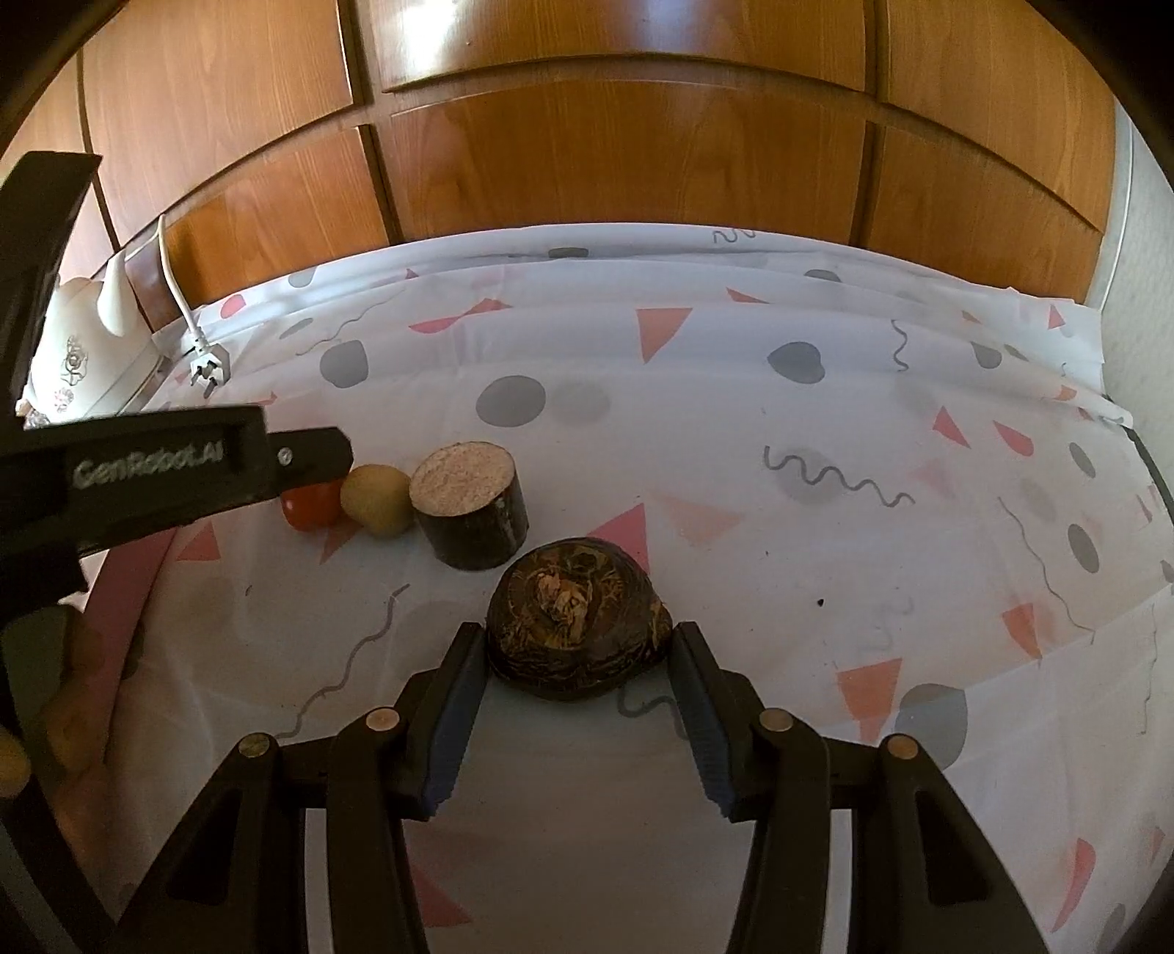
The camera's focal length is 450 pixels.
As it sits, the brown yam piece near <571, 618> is 2.4cm tall.
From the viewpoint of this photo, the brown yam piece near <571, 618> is 10.3cm away.
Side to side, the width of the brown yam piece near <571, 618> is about 4.6cm.
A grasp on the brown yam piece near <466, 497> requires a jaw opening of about 3.2cm.
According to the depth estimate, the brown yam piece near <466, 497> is 12.9cm from the camera.
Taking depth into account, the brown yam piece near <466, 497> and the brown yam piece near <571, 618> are 5.0cm apart.
